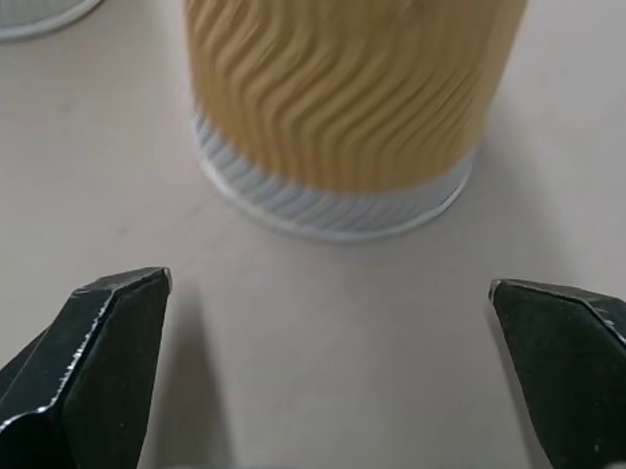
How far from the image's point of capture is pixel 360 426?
0.335 feet

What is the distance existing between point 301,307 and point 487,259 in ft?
0.146

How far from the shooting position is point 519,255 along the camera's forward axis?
124mm

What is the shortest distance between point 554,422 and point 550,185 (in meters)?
0.070

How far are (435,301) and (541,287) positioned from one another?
0.032 m

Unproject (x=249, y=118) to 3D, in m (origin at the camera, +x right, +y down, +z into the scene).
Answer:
(-0.012, -0.022, 0.101)

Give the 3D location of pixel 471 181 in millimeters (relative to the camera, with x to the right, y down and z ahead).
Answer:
(39, -13, 132)

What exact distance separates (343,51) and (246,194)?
5.1cm

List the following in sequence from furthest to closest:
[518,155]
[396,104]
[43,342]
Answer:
[518,155] → [396,104] → [43,342]

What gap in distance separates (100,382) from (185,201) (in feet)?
0.216

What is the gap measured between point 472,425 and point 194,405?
55mm

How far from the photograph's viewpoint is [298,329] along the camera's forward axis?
0.111 metres

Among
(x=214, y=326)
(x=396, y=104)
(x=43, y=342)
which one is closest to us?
(x=43, y=342)

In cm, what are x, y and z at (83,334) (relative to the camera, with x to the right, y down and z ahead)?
(-2.9, 1.3, 6.6)

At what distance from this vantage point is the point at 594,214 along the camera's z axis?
13.1cm

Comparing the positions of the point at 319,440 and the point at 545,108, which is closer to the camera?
the point at 319,440

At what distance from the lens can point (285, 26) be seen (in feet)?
0.262

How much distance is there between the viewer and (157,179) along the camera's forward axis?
0.127 metres

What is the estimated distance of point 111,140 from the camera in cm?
13.2

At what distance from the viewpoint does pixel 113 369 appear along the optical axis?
0.225 ft

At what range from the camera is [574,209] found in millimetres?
131

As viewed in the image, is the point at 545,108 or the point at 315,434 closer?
the point at 315,434

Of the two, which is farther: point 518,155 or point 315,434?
point 518,155
